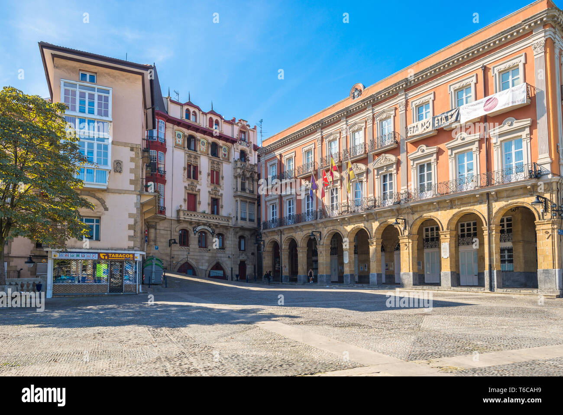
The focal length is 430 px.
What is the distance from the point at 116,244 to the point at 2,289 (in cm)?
734

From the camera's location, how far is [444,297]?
68.2 ft

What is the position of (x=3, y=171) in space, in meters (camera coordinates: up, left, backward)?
(1.48, 11.49, -17.66)

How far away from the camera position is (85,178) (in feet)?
81.8

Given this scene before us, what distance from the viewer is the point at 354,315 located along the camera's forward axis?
43.4ft

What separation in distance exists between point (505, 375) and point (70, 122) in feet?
84.7

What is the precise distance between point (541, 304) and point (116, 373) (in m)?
17.3

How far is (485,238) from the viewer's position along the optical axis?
25.7 metres

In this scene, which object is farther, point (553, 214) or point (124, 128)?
point (124, 128)

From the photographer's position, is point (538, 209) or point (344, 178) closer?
point (538, 209)

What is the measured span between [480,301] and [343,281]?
23.5 m

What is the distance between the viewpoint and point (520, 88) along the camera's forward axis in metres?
24.5

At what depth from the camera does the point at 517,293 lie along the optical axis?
76.6 ft

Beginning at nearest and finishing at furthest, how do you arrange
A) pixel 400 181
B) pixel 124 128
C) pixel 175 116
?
pixel 124 128 → pixel 400 181 → pixel 175 116

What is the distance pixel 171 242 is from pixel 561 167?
31893 mm

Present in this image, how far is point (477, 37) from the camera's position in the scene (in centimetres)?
2783

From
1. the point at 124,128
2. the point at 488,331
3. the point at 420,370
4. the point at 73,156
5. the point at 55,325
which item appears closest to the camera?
the point at 420,370

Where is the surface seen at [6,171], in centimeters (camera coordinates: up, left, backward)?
(149, 1138, -1769)

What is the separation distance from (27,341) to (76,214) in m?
12.5

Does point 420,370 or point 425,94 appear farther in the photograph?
point 425,94

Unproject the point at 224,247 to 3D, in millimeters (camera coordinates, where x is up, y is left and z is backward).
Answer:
(-4518, 6437, -47969)

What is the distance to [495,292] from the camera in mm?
24594

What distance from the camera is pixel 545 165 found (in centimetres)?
2320
